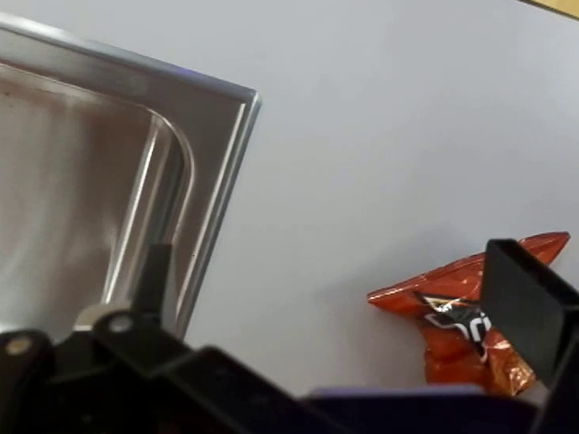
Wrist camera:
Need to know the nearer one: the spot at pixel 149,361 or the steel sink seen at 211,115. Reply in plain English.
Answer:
The spot at pixel 149,361 is closer.
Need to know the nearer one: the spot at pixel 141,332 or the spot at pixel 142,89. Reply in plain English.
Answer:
The spot at pixel 141,332 is closer.
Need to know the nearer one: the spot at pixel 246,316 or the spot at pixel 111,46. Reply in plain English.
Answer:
The spot at pixel 111,46 is closer.
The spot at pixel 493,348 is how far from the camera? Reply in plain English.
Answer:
45.3 cm or so.
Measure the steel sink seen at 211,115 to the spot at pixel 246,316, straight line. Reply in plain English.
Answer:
Roughly 16.5 cm.
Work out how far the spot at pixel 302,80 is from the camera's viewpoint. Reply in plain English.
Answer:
About 42.0 cm.
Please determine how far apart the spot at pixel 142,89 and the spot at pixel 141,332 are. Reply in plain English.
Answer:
Close to 30.8 cm.
